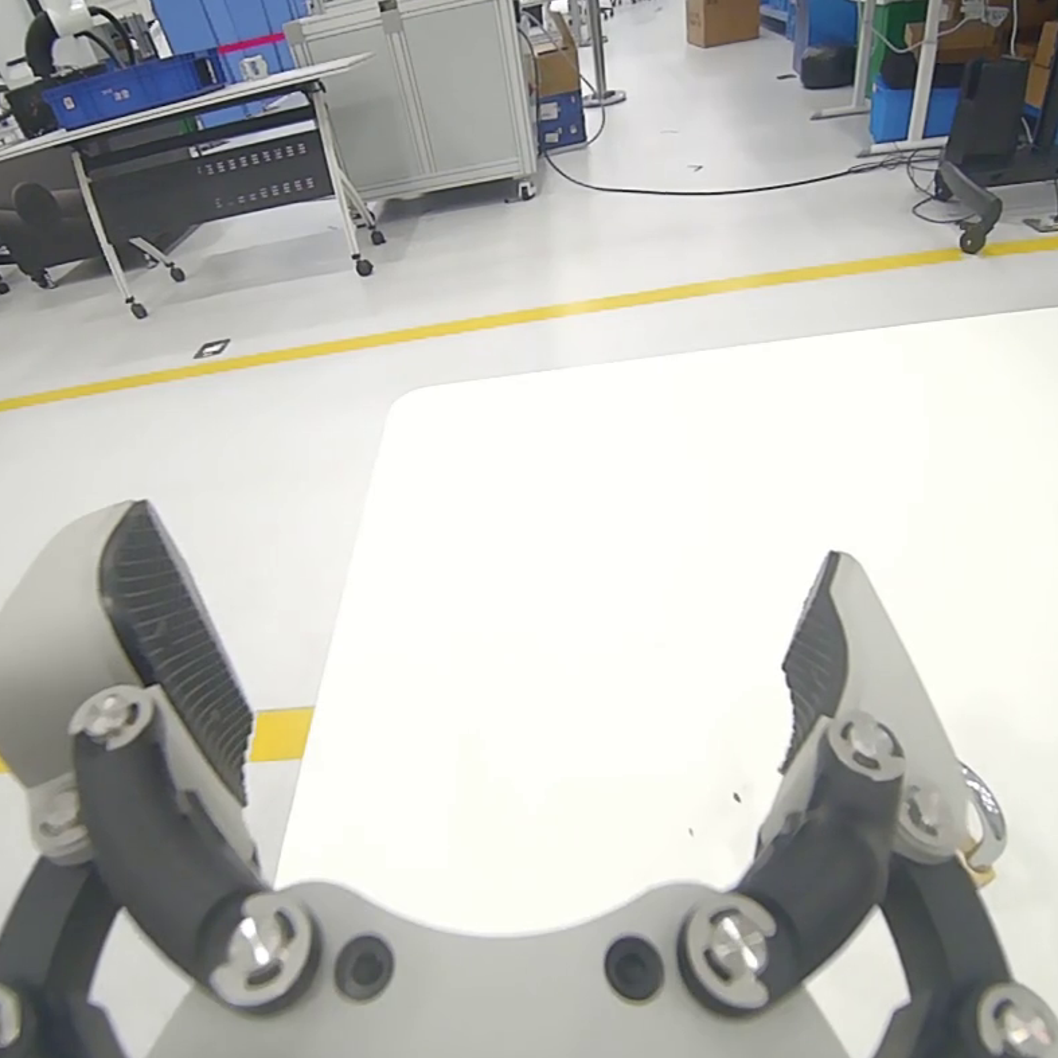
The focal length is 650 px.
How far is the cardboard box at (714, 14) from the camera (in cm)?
483.9
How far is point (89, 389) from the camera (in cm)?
228.6
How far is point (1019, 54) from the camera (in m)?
2.197
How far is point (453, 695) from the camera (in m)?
0.331
